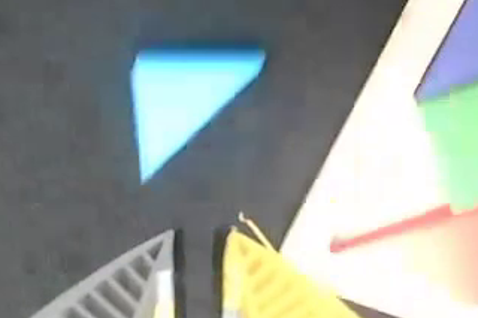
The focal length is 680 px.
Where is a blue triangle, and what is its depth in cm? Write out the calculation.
Pixel: (179, 87)
Opposite edges: (143, 53), (207, 121)
Apparent size = √((207 − 143)² + (121 − 53)²) = 93 px
Real size ≈ 2.6 cm
Distance from the camera = focal length × real size ÷ apparent size = 680 × 2.6 ÷ 93 = 19.0 cm
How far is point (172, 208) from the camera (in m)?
0.201
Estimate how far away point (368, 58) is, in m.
0.179
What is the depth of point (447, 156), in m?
0.184
